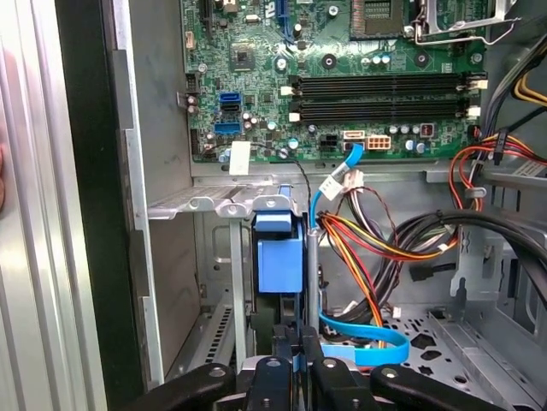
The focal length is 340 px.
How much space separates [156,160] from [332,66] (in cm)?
16.0

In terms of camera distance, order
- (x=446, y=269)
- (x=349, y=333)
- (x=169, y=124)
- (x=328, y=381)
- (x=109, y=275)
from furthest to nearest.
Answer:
1. (x=446, y=269)
2. (x=169, y=124)
3. (x=349, y=333)
4. (x=109, y=275)
5. (x=328, y=381)

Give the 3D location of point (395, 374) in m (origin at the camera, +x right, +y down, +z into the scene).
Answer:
(0.038, 0.052, 0.105)

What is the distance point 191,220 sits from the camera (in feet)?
1.013

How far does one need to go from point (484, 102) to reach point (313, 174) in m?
0.154

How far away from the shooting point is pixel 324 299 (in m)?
0.317

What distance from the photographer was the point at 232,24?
275mm

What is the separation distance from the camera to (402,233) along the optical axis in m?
0.267

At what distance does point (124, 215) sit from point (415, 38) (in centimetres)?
25.5

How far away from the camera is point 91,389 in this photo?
36.6 centimetres

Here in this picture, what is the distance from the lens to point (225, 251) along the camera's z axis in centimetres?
32.5

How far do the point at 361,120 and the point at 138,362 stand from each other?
0.234 m

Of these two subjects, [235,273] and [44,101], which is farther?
[44,101]

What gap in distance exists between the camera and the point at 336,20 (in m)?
0.271

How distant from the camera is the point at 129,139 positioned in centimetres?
14.6

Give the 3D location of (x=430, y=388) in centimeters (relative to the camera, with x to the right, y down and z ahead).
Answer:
(4.6, 5.2, 9.8)

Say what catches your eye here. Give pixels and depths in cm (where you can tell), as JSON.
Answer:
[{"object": "flat blue data cable", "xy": [380, 355]}, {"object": "disk", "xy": [281, 261], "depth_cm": 16.3}, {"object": "green motherboard", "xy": [342, 77], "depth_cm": 27.4}]
